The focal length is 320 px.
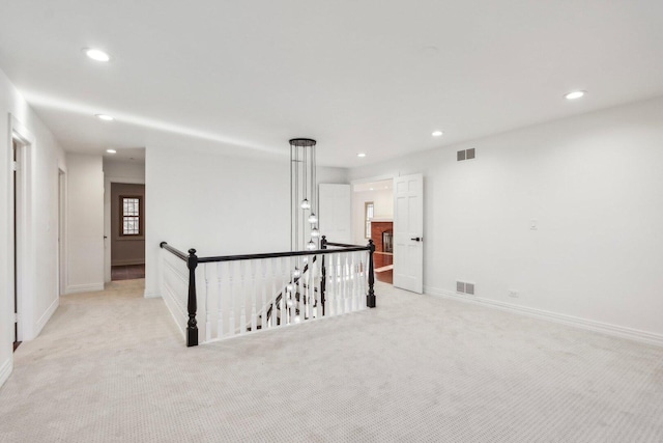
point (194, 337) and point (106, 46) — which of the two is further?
point (194, 337)

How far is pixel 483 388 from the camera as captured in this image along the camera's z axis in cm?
232

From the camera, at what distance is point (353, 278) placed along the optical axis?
4.30 m

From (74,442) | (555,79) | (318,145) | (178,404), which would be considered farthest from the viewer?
(318,145)

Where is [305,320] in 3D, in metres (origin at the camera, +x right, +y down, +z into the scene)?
(-0.32, 1.21, 3.91)

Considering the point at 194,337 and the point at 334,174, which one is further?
the point at 334,174

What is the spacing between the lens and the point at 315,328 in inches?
140

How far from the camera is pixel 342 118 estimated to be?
3.77 meters

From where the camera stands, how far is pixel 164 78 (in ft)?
8.82

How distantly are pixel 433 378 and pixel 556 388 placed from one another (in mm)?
869

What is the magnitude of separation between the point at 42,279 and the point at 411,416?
427cm

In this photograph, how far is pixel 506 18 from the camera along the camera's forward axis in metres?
1.89

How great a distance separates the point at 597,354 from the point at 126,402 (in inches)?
153

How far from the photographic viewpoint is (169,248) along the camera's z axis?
427 centimetres

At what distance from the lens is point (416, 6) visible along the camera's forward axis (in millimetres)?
1786

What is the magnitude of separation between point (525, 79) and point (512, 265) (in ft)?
8.12

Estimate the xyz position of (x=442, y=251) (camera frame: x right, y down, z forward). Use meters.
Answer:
(1.79, 0.48, 5.14)

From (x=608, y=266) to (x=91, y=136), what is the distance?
664 centimetres

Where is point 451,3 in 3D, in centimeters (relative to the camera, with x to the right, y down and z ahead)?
(66, -120, 176)

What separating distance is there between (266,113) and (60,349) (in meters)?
3.06

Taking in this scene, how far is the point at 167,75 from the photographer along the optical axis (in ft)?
8.63

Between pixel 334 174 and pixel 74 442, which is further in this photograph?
pixel 334 174

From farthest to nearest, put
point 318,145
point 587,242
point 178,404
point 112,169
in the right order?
point 112,169
point 318,145
point 587,242
point 178,404
